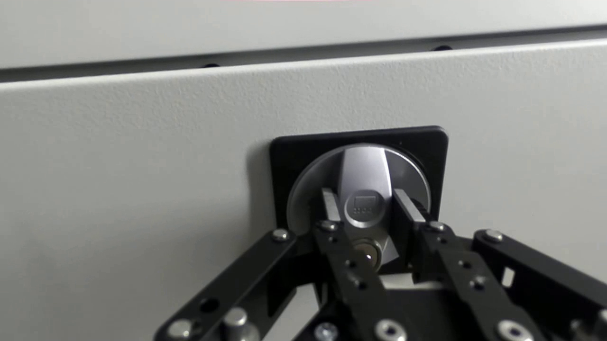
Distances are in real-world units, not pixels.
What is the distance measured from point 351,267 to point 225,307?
0.038 metres

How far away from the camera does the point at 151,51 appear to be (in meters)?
0.181

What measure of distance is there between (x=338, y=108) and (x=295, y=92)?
2.6 cm

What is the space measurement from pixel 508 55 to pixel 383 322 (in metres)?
0.177

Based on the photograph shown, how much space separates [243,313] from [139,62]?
15.9cm

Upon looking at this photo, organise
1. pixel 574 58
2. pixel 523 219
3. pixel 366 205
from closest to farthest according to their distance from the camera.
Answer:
pixel 366 205 < pixel 574 58 < pixel 523 219

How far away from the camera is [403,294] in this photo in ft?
0.299

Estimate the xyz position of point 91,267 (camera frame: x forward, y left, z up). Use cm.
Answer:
(21.5, 13.7, -6.5)

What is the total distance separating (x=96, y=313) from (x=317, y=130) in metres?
0.199

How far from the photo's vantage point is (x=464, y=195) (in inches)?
8.08

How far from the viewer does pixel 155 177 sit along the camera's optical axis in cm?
19.6

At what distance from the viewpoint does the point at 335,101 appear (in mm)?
184

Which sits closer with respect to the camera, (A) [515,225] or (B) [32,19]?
(B) [32,19]

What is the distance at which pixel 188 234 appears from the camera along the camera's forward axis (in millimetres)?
208

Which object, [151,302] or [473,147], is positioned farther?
[151,302]

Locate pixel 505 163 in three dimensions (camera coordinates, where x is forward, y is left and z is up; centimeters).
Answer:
(20.0, -12.7, 0.4)

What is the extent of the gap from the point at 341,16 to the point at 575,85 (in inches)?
5.59

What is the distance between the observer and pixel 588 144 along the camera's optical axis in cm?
20.0

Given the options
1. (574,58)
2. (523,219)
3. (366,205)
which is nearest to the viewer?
(366,205)

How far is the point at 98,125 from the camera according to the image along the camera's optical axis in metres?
0.189

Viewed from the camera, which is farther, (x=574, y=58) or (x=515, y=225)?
(x=515, y=225)

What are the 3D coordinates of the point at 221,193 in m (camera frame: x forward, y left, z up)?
(0.200, 0.047, -0.015)

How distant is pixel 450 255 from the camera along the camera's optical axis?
0.329 ft
